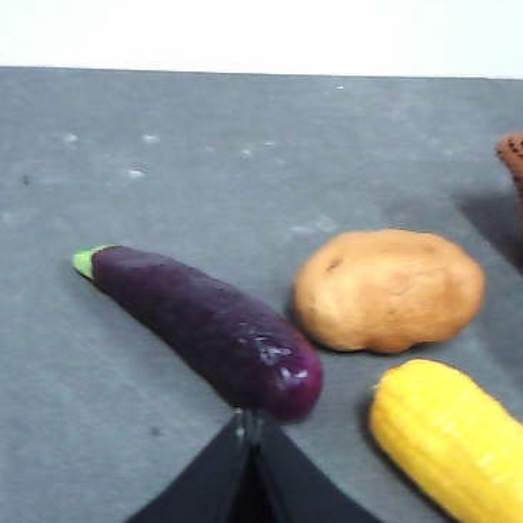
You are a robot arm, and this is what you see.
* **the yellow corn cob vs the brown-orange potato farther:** the brown-orange potato
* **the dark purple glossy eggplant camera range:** 28.9 cm
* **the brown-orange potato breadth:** 6.2 cm
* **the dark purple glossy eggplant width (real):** 4.2 cm
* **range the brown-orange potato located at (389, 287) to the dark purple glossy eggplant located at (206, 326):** 8.9 cm
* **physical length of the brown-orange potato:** 9.5 cm
